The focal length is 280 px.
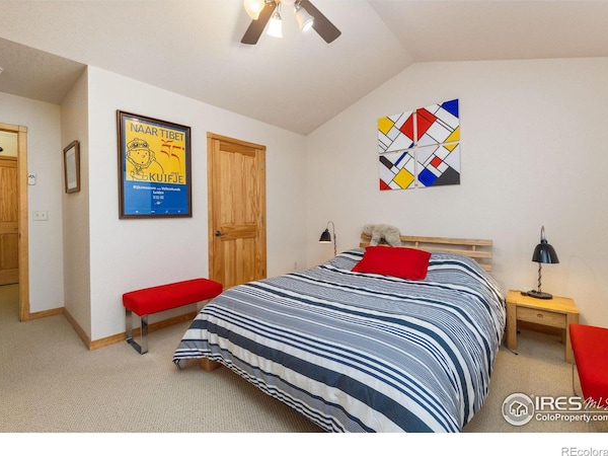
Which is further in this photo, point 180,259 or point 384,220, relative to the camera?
point 384,220

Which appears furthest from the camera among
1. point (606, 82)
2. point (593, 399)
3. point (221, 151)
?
point (221, 151)

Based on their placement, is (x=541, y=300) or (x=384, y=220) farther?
(x=384, y=220)

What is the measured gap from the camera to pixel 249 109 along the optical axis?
3479 mm

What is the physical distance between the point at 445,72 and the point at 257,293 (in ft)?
10.2

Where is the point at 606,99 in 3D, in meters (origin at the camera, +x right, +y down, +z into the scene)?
(2.53, -1.07, 2.35)

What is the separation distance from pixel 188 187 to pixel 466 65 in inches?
128

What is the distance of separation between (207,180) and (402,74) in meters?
2.68

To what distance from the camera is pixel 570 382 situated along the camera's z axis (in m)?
1.92

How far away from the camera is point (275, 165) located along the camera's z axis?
402cm

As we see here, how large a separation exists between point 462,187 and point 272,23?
2.45 meters

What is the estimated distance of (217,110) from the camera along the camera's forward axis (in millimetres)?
3303

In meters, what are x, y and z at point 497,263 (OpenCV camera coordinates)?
(1.97, 0.37, 2.87)

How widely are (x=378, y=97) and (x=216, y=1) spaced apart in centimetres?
222

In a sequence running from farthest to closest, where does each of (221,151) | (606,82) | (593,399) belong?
(221,151), (606,82), (593,399)

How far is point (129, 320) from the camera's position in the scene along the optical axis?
2561 millimetres

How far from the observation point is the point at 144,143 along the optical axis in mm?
2697

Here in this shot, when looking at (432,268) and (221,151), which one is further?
(221,151)

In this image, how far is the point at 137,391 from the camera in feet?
6.05

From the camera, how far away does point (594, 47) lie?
223cm

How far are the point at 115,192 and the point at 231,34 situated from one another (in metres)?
1.74

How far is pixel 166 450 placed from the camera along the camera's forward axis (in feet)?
3.34

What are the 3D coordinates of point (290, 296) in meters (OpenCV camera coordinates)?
(-0.10, 0.48, 1.96)
